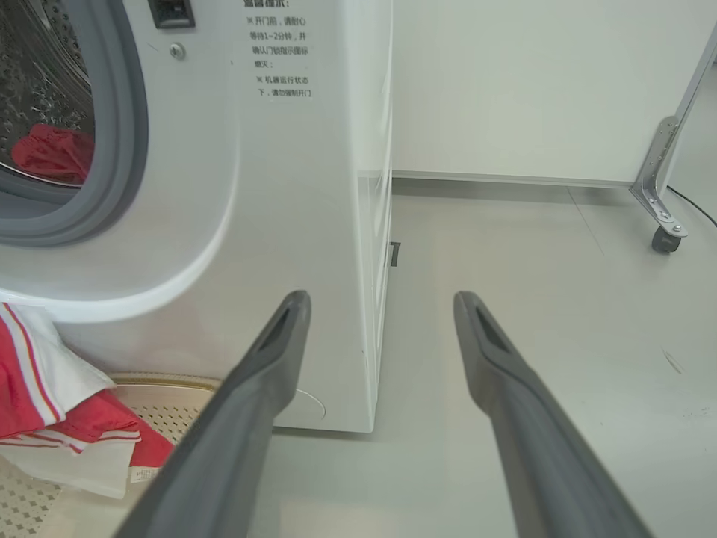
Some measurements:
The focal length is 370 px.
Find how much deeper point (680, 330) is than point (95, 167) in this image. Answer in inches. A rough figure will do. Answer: 13
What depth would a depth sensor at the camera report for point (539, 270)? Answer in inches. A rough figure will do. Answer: 27
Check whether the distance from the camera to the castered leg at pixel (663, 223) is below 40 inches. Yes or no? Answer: Yes.
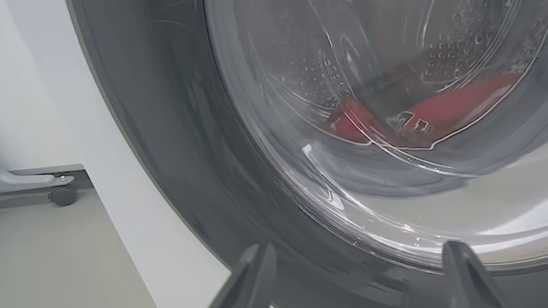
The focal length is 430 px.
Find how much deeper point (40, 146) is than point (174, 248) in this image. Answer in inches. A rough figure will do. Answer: 26
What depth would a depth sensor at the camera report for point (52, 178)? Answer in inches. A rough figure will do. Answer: 43
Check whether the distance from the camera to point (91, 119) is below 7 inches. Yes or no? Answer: No.
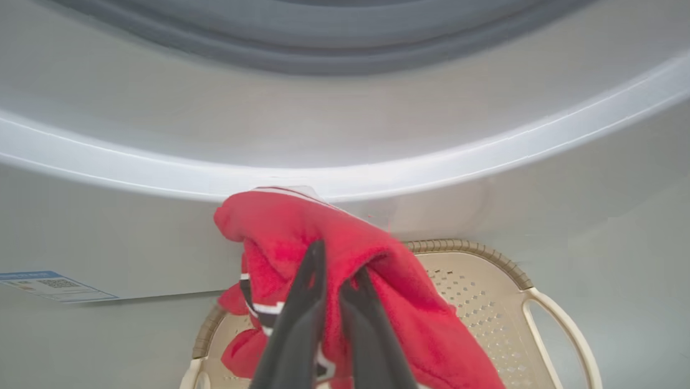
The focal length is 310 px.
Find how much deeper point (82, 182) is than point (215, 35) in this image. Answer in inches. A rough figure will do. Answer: 1
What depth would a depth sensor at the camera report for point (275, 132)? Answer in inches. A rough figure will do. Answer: 6
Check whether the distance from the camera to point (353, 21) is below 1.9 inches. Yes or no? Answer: No.
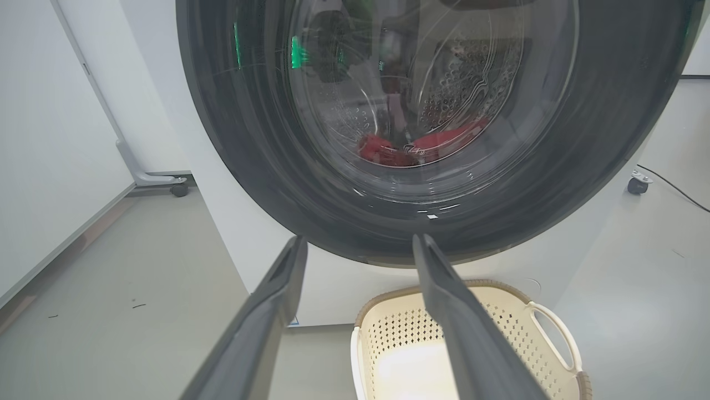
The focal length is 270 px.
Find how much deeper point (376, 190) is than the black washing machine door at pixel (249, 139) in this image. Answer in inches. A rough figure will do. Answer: 3
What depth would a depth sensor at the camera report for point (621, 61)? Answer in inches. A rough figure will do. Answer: 9
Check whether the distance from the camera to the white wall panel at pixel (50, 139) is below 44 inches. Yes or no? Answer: Yes.
